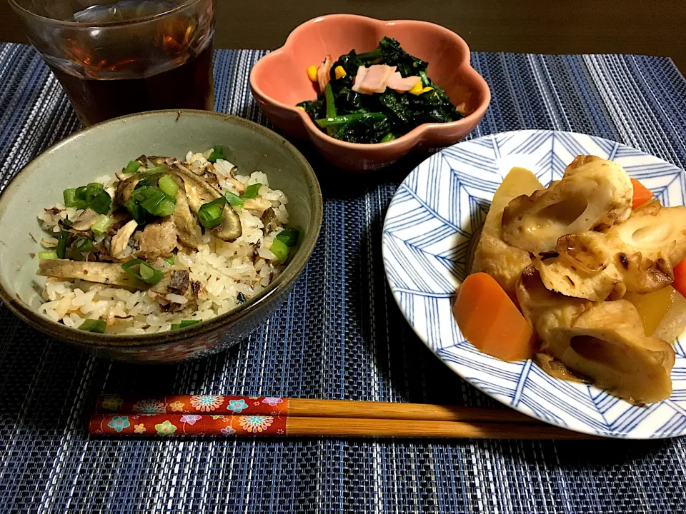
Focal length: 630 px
Please tell me the depth of the sliced ham piece @ (376, 78) as seen from the camera.
34 centimetres
closer one? the pink flower-shaped bowl @ (366, 36) / the mushroom slice in rice @ (90, 272)
the mushroom slice in rice
Less than 60 centimetres between the lens and the wooden chopstick @ (317, 427)?
yes
Is pixel (673, 399) nearer the camera than pixel (141, 83), or is it the reverse?
pixel (673, 399)
how far away is the carrot piece @ (492, 319) from the camera in this shot
25 centimetres
What's the camera's distance to pixel (417, 270)?
27 centimetres
Estimate the camera's range to pixel (95, 88).
30 centimetres
What's the as-the-crow-flies distance from the carrot piece @ (492, 319) to the sliced ham piece @ (376, 78)?
16 centimetres
